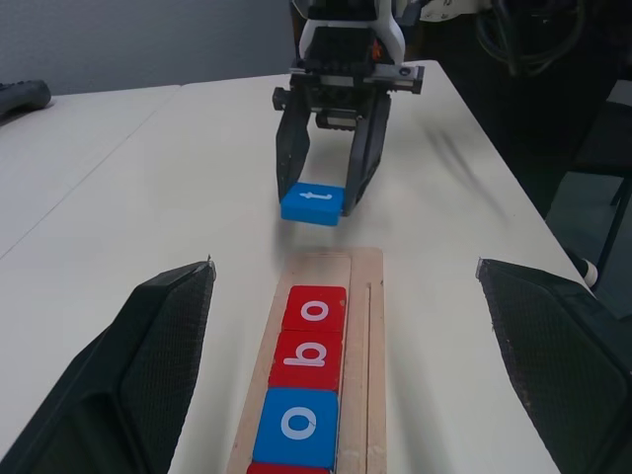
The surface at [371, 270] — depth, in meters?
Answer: approx. 0.227 m
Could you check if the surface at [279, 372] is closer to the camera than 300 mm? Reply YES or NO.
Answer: YES
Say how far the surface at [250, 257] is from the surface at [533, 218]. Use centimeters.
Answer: approx. 18.9 cm
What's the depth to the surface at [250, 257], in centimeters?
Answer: approx. 25.2 cm
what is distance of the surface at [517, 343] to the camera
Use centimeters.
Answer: approx. 8.6 cm
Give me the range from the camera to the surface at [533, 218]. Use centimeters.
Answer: approx. 26.0 cm
